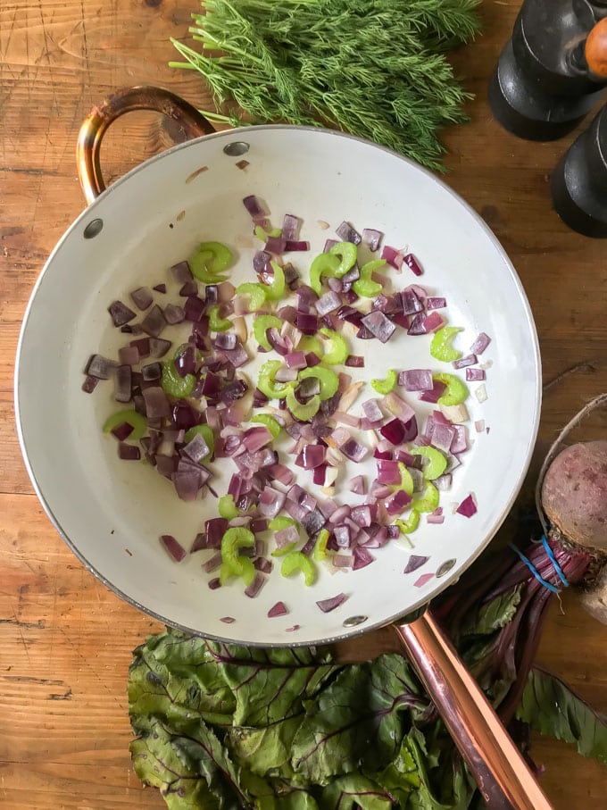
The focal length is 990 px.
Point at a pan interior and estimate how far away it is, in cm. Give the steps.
Pixel: (166, 237)
Edge pixels: (45, 505), (491, 234)
Size in pixels = √((491 - 45)² + (505 - 234)²) = 522 px
True size ≈ 29.2 cm
Distance from the camera = focal length · true size / size in pixels = 990 · 29.2 / 522 = 55.4 cm
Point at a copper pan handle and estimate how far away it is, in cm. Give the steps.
Pixel: (117, 110)
Edge pixels: (76, 158), (181, 99)
Size in pixels = √((181 - 76)² + (158 - 99)²) = 120 px
True size ≈ 6.4 cm
Distance from the camera = focal length · true size / size in pixels = 990 · 6.4 / 120 = 52.8 cm
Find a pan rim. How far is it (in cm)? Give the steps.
Pixel: (357, 628)
Edge pixels: (275, 646), (296, 128)
Size in pixels = √((296 - 275)² + (646 - 128)²) = 518 px
True size ≈ 26.8 cm
Distance from the camera = focal length · true size / size in pixels = 990 · 26.8 / 518 = 51.2 cm
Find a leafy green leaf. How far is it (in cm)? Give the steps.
Pixel: (356, 720)
Edge pixels: (301, 773), (408, 670)
Size in pixels = √((408 - 301)² + (773 - 670)²) = 149 px
True size ≈ 8.3 cm
Distance from the camera = focal length · true size / size in pixels = 990 · 8.3 / 149 = 55.1 cm
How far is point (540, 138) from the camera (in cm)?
57.0
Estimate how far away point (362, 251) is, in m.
0.582
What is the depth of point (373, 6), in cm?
54.5
